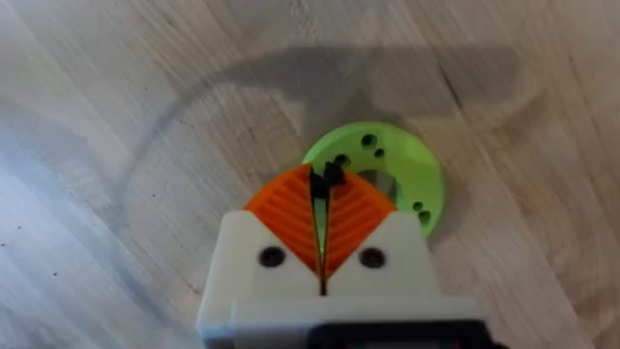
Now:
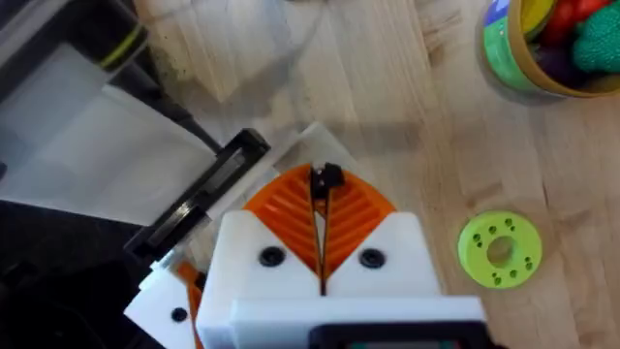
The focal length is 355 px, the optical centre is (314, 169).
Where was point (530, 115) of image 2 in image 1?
out of view
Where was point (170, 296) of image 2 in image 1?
out of view
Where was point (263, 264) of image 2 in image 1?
on the gripper
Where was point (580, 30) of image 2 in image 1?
out of view
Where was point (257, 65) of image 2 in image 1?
out of view
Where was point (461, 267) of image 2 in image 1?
hidden
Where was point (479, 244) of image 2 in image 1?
hidden
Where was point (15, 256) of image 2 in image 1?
out of view
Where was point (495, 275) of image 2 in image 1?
hidden
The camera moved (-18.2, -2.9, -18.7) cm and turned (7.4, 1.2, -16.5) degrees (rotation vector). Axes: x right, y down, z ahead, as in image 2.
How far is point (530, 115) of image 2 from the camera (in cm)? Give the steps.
Same point in image 1: out of view, so can't triangulate
Depth by eye: about 40.1 cm
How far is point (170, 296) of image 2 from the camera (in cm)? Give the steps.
Same point in image 1: out of view, so can't triangulate
Depth by eye: about 22.8 cm
